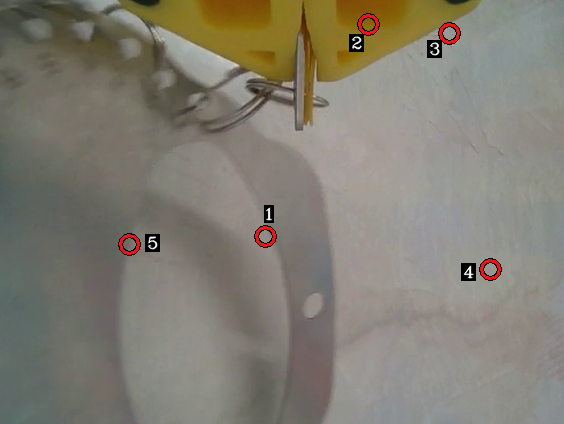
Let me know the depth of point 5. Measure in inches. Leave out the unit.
5.3

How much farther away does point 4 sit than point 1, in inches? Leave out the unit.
5.2

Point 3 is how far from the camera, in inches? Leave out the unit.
9.9

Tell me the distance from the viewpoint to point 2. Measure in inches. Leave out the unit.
2.8

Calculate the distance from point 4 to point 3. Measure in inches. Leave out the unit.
6.1

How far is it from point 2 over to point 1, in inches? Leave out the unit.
4.1

